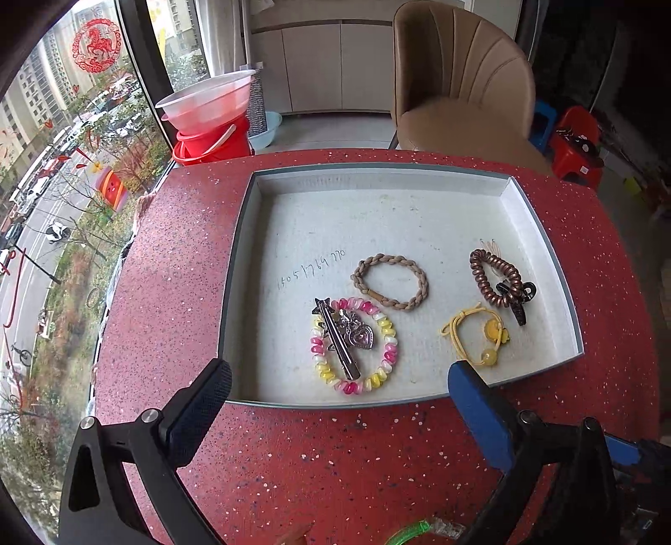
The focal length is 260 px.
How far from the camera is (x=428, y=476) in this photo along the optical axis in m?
0.14

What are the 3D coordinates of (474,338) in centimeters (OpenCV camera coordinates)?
(10.8, 4.2, 18.3)

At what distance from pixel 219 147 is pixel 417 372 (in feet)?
3.02

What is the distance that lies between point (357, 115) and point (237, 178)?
4.565ft

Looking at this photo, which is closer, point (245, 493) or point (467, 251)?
point (245, 493)

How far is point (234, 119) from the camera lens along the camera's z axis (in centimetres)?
72.0

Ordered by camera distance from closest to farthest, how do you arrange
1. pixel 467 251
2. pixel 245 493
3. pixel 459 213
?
pixel 245 493
pixel 467 251
pixel 459 213

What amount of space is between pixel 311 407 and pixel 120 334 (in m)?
0.21

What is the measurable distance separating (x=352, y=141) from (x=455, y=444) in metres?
1.35

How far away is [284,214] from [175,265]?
0.404 feet

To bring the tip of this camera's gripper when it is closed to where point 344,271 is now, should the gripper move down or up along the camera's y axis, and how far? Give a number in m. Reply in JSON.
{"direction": "up", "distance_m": 0.047}

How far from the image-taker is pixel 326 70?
3.286ft

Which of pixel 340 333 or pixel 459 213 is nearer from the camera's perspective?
pixel 340 333

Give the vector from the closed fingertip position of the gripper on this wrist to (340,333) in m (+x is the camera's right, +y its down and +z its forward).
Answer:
(0.002, -0.002, 0.049)

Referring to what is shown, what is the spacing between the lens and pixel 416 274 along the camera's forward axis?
0.21 meters

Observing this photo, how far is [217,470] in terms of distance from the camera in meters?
0.14

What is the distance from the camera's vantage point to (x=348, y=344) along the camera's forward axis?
181 millimetres

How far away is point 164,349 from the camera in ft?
0.61

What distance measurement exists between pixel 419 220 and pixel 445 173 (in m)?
0.06

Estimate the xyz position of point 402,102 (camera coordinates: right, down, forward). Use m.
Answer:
(0.175, -0.505, 0.561)

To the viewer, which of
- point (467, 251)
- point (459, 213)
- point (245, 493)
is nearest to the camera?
point (245, 493)

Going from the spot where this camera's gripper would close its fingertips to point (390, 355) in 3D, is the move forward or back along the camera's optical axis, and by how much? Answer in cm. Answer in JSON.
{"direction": "forward", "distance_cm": 4.4}

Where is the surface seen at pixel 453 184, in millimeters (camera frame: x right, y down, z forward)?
(125, -111, 247)

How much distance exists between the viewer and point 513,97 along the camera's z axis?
0.53 m

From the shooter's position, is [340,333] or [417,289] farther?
[417,289]

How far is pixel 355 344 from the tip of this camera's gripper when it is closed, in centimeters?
5.2

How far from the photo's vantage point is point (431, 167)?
0.23 meters
